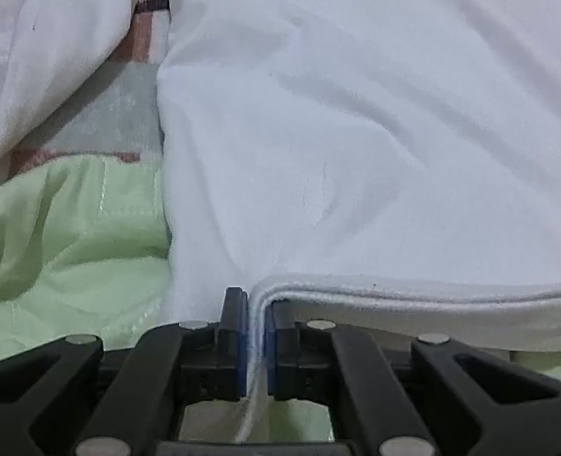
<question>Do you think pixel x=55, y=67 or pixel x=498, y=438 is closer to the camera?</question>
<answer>pixel x=498, y=438</answer>
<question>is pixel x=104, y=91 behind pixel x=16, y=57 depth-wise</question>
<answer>Yes</answer>
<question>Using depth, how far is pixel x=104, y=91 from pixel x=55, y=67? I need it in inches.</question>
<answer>1.4</answer>
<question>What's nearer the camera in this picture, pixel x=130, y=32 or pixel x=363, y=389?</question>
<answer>pixel x=363, y=389</answer>
